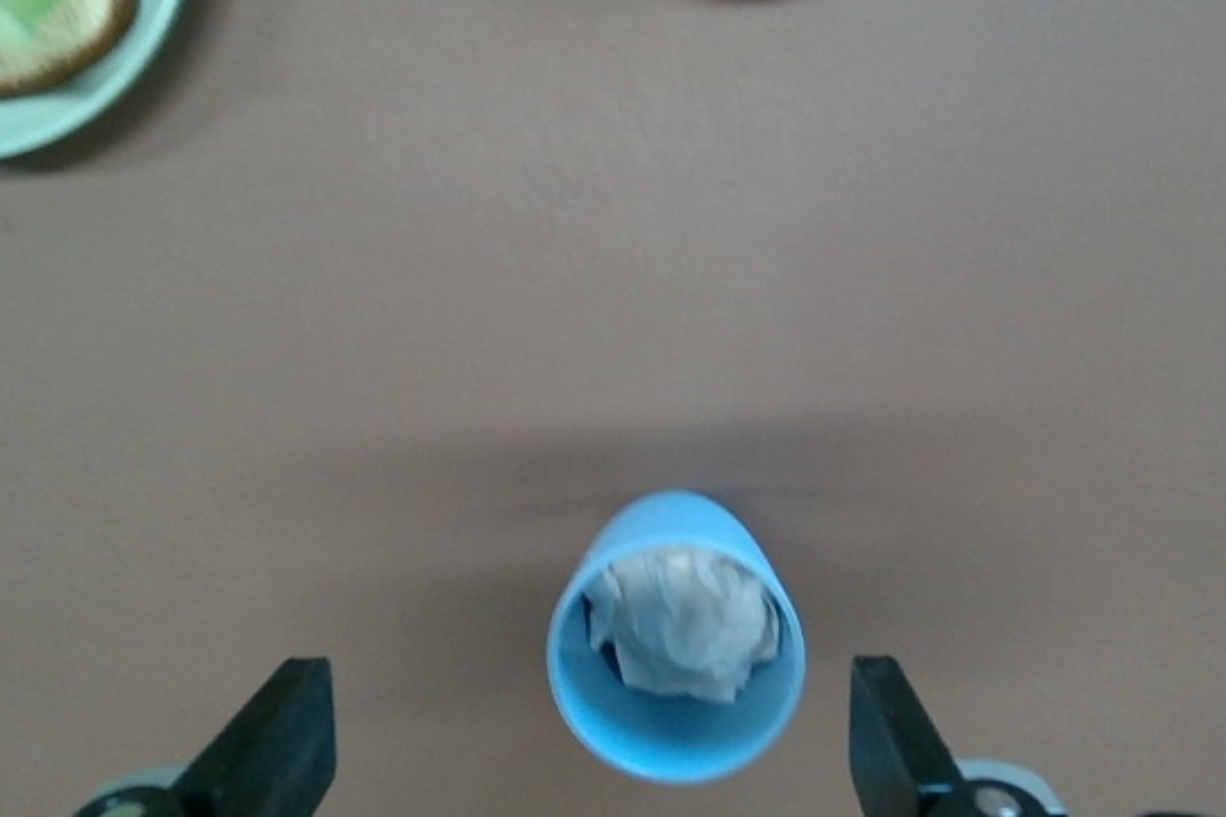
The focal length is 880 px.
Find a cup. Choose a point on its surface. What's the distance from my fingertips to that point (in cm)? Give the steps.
Where the fingertips would meet: at (594, 676), depth ≈ 16.4 cm
Cup: at (666, 740), depth ≈ 28.9 cm
Ahead = object depth − fingertip depth = 28.9 − 16.4 = 12.5 cm
Right of the fingertips ≈ 1.6 cm
Down from the fingertips ≈ 6.9 cm
Total distance = √(ahead² + right² + down²) = √(12.5² + 1.6² + 6.9²) = 14.4 cm
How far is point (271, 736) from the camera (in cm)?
12.6
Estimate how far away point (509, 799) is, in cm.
38.0
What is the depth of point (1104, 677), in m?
0.372
